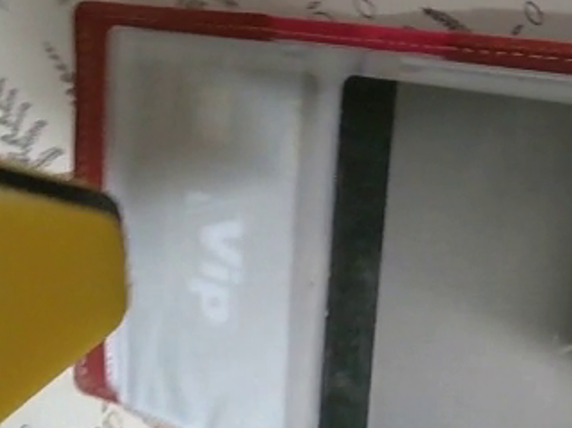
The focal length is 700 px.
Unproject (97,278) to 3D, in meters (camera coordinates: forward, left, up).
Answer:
(0.098, 0.025, -0.009)

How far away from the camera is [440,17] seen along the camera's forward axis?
12.9cm

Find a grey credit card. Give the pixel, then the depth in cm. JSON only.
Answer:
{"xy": [508, 298], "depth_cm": 11.8}

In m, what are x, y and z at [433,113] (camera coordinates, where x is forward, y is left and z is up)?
(0.121, -0.026, 0.018)

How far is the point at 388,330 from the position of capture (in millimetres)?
134

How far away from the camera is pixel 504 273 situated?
0.387 ft

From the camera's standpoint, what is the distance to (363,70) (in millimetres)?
130

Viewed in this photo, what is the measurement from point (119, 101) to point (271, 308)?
2.60 inches

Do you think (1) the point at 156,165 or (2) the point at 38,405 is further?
(2) the point at 38,405

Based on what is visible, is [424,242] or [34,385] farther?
[424,242]

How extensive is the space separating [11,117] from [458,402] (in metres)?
0.153

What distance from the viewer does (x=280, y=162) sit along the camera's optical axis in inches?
5.67

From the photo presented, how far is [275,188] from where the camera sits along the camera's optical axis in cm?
14.6

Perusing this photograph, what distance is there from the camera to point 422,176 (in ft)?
0.407

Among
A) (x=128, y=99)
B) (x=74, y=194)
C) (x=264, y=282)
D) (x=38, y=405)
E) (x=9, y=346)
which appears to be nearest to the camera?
(x=9, y=346)

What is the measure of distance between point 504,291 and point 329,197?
0.128 feet

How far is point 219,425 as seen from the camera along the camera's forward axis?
171 mm

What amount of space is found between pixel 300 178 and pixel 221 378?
0.054 m
